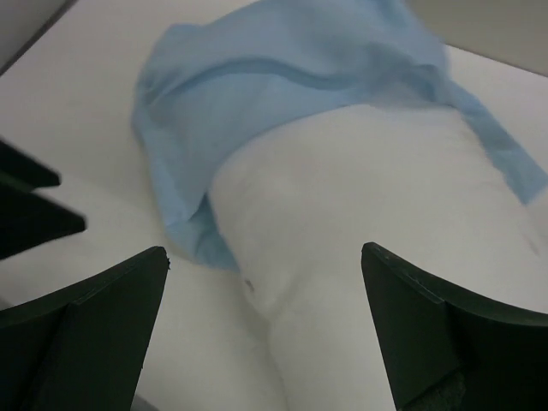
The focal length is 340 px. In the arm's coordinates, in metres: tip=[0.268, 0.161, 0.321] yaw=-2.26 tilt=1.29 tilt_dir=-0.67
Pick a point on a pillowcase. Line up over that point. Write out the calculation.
Pillowcase: pixel (282, 77)
Spot straight below the gripper: (289, 319)
Error right in the picture: about 0.003 m
Error up in the picture: about 0.303 m
Picture right, in the arm's axes = (cos(yaw), sin(yaw)) = (cos(-2.26), sin(-2.26)) = (-0.636, -0.772)
Picture up, in the arm's axes = (-sin(yaw), cos(yaw)) = (0.772, -0.636)
Move = error right * picture right + error up * picture up = 0.003 * (-0.636, -0.772) + 0.303 * (0.772, -0.636) = (0.232, -0.195) m
Target = tip + move = (0.268, 0.161) + (0.232, -0.195) = (0.500, -0.034) m
Length of the move = sqrt(0.232^2 + (-0.195)^2) = 0.303 m
Already lined up (within 0.02 m)? 0.303 >= 0.02, so no
